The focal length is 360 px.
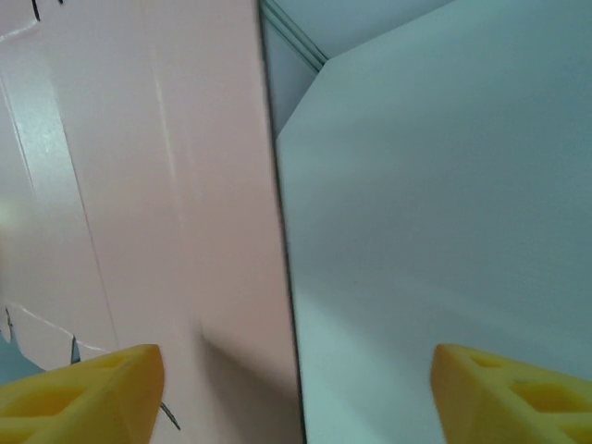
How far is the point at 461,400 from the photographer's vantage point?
0.261ft

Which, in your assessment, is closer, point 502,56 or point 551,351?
point 551,351

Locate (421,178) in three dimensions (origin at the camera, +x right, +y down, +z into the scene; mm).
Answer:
(126, -44, 368)

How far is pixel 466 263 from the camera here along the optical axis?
278mm

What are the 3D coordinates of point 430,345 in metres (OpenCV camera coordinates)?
(0.097, 0.091, 0.264)

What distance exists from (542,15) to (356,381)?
396 mm

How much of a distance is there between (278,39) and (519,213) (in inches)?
27.80

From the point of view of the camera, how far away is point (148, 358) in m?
0.084

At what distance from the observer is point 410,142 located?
1.363 ft

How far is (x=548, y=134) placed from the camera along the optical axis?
28.1 cm

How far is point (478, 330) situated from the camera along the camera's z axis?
0.799 ft

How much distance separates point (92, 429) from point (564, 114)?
1.144ft

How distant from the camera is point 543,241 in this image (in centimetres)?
24.2

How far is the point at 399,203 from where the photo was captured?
0.374 m

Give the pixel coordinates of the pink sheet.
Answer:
(166, 185)

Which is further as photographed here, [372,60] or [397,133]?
[372,60]

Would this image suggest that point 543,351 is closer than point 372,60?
Yes

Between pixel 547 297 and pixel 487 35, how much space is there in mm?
327
